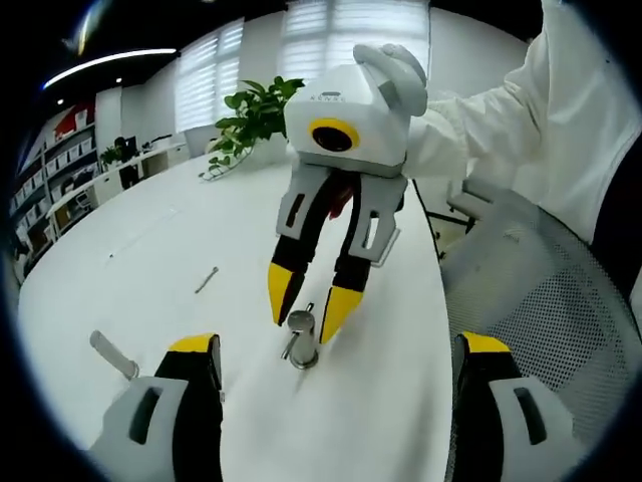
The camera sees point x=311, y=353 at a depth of 16 centimeters.
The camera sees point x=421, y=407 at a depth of 14 centimeters.
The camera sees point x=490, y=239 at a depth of 24 centimeters.
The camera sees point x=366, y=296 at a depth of 25 centimeters.
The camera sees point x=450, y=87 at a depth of 154 centimeters.
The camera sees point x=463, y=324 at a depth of 23 centimeters.
